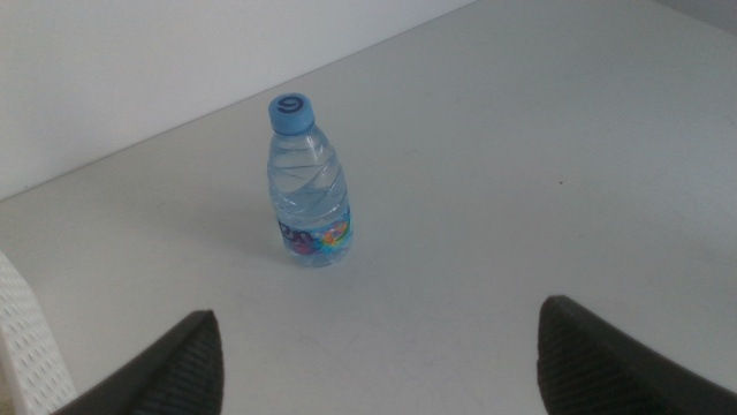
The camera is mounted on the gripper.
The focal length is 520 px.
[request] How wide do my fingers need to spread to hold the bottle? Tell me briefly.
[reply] Looks like 0.062m.
